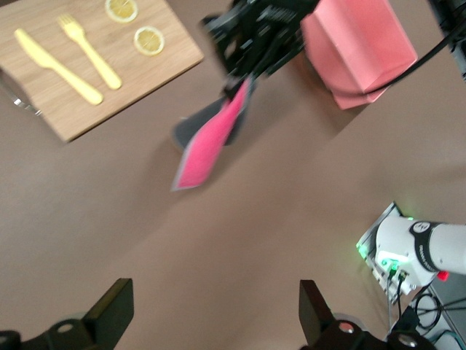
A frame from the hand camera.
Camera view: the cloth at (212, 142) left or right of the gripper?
left
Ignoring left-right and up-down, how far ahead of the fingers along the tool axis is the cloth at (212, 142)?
~9.4 inches
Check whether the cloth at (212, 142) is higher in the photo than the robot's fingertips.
yes
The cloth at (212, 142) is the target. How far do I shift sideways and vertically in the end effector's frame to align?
left 0.9 inches, up 3.6 inches
